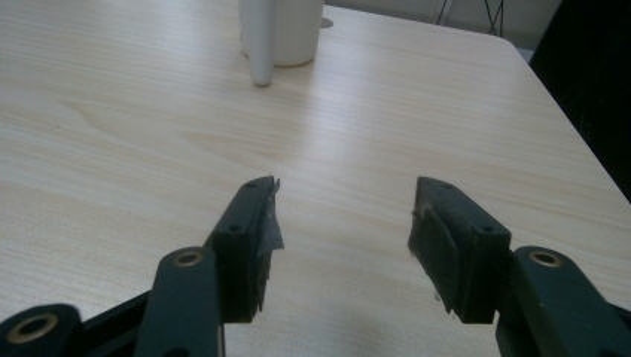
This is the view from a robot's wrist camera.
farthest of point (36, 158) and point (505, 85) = point (505, 85)
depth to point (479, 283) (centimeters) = 7.2
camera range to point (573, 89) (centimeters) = 96.9
